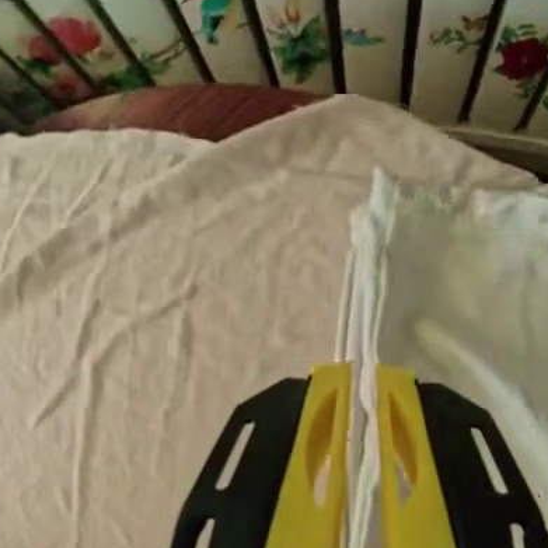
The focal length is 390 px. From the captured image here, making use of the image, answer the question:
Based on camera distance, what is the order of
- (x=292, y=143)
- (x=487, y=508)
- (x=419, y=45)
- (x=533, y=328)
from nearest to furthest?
1. (x=487, y=508)
2. (x=533, y=328)
3. (x=292, y=143)
4. (x=419, y=45)

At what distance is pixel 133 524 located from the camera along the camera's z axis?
0.190m

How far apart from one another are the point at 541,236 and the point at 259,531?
0.235 m

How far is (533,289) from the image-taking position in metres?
0.199

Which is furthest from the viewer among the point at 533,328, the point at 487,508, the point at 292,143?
the point at 292,143

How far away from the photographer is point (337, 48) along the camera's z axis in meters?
0.642

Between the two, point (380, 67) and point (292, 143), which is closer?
point (292, 143)

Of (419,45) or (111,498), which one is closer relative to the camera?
(111,498)

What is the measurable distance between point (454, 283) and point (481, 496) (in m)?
0.164

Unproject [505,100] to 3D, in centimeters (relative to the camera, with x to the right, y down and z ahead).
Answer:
(41.2, -35.9, 64.7)

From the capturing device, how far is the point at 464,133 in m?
0.742

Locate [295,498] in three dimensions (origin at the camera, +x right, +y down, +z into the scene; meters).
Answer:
(0.003, 0.045, 0.072)

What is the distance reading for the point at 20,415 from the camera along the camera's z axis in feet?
0.766

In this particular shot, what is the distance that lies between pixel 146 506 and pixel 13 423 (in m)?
0.120

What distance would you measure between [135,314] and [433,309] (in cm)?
17.4

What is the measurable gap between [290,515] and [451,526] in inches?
1.29

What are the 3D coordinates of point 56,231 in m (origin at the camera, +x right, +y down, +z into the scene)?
(-0.158, -0.037, 0.274)

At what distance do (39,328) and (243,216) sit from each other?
6.16 inches

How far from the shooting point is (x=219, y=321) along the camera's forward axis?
220mm

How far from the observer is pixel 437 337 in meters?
0.197

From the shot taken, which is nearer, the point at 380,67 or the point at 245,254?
the point at 245,254

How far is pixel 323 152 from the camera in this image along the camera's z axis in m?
0.245

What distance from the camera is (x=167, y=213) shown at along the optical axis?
10.01 inches
